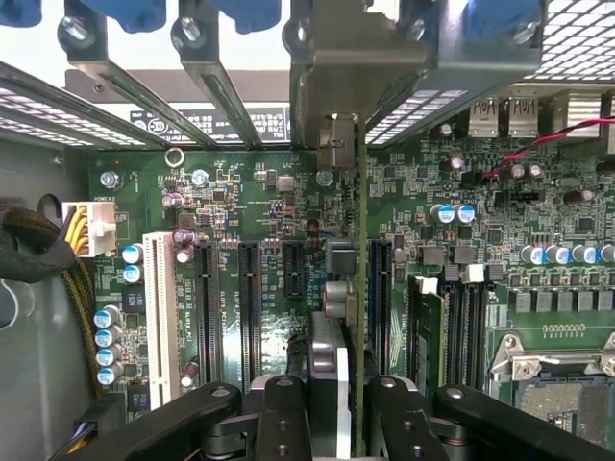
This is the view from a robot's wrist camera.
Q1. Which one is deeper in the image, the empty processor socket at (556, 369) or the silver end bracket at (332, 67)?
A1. The empty processor socket.

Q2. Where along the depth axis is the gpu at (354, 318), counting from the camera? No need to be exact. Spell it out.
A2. Twelve centimetres.

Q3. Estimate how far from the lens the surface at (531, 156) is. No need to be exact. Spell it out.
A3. Eighteen centimetres.

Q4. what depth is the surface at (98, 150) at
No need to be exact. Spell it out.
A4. Seventeen centimetres.

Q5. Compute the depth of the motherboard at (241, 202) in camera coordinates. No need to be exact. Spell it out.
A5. Eighteen centimetres.

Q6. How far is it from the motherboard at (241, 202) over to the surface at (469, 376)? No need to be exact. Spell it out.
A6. Fourteen centimetres.

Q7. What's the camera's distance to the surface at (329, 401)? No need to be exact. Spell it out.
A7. Eleven centimetres.

